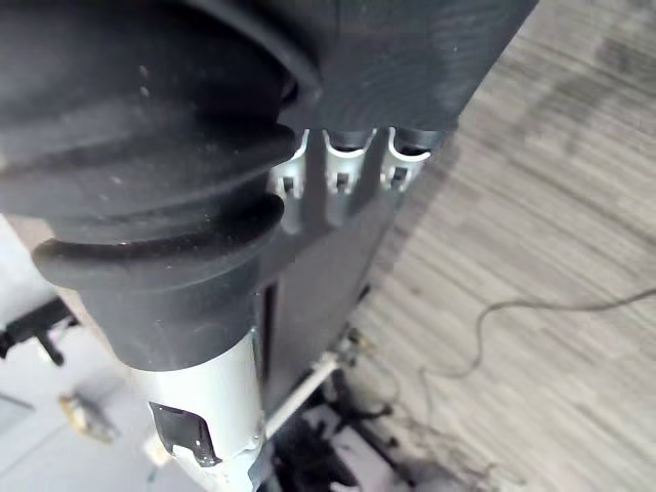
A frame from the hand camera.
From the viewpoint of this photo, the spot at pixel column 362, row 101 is 8 centimetres away.
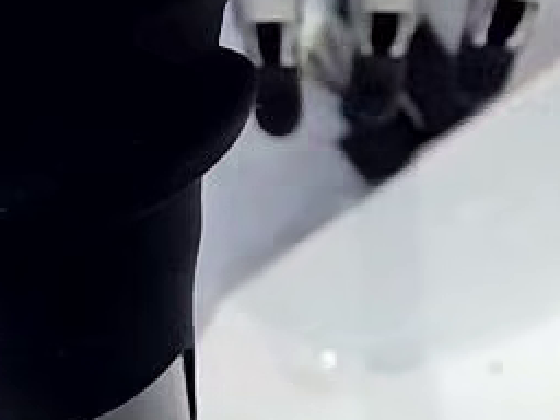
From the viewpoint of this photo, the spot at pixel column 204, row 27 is 6 centimetres away.
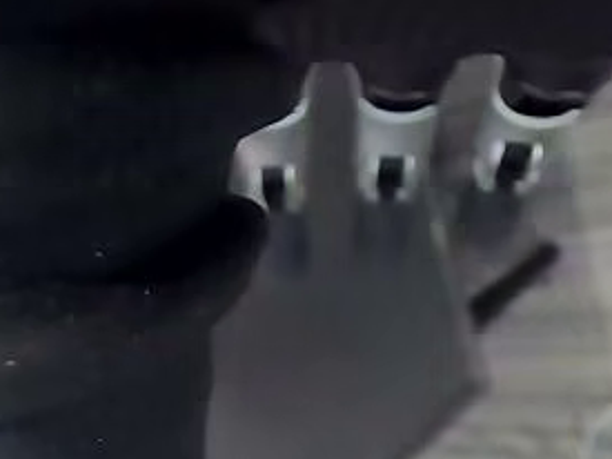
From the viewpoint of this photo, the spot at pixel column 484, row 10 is 8 centimetres away.
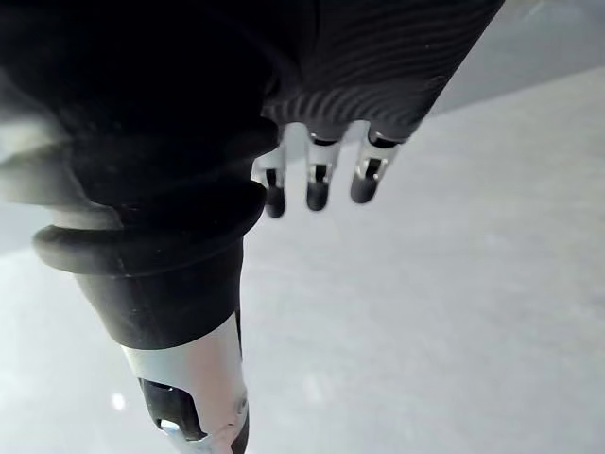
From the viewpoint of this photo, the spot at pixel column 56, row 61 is 4 centimetres away.
